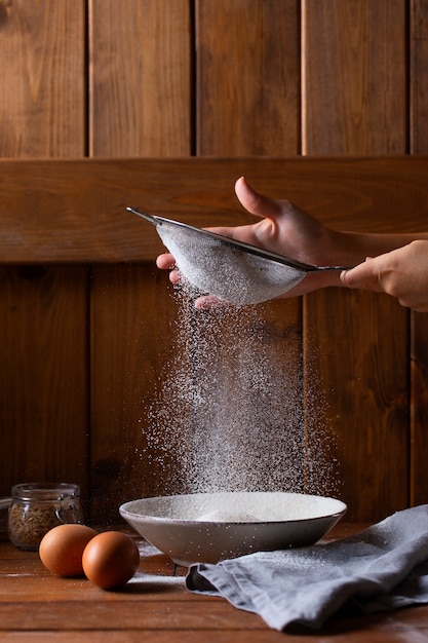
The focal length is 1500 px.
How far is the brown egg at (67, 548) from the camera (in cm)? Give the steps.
Endpoints: (43, 537), (93, 537)
True size ≈ 4.6 cm
Size in the image = 93 - 43 = 50 px
Distance from the camera = focal length × true size / size in the image = 1500 × 4.6 / 50 = 138.0 cm
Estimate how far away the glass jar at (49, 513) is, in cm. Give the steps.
Endpoints: (8, 518), (82, 518)
True size ≈ 7.6 cm
Size in the image = 82 - 8 = 74 px
Distance from the camera = focal length × true size / size in the image = 1500 × 7.6 / 74 = 154.1 cm
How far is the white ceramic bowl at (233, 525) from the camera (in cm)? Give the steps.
Endpoints: (127, 522), (346, 505)
True size ≈ 20.2 cm
Size in the image = √((346 - 127)² + (522 - 505)²) = 220 px
Distance from the camera = focal length × true size / size in the image = 1500 × 20.2 / 220 = 137.7 cm
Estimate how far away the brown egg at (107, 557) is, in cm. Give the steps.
Endpoints: (110, 531), (110, 589)
True size ≈ 5.2 cm
Size in the image = 589 - 531 = 58 px
Distance from the camera = focal length × true size / size in the image = 1500 × 5.2 / 58 = 134.5 cm
